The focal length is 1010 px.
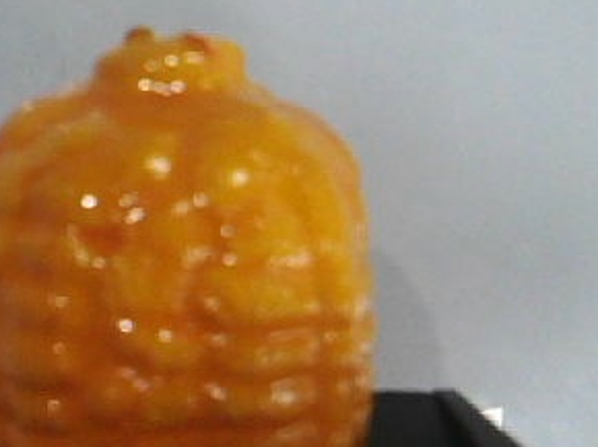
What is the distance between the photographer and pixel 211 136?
0.088 m

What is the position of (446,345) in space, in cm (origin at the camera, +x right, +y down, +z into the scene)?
(2.2, 1.8, 16.0)

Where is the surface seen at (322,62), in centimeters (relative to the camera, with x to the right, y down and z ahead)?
(0.3, -2.4, 15.2)

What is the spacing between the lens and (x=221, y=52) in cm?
9.6

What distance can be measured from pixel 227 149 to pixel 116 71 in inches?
0.55

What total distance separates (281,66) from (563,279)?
0.053 metres

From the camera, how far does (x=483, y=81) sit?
0.508ft

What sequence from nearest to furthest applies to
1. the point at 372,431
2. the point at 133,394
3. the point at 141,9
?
1. the point at 133,394
2. the point at 372,431
3. the point at 141,9

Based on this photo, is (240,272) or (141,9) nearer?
(240,272)

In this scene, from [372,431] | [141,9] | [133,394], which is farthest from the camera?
[141,9]

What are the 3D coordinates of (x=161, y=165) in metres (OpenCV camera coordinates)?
(-0.012, -0.005, 0.086)

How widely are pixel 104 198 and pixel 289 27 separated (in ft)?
0.241

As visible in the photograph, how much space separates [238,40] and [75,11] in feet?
0.080

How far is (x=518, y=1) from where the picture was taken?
0.154 m

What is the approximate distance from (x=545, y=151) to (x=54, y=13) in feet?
0.247

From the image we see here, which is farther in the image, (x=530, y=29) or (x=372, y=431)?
(x=530, y=29)

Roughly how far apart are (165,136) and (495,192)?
8.1 centimetres

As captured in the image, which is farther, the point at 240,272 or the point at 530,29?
the point at 530,29

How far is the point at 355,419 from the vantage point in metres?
0.097

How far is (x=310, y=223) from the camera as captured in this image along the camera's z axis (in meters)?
0.091

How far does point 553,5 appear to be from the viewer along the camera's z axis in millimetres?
154

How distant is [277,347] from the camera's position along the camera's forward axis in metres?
0.087

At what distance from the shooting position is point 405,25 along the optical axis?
0.500 feet
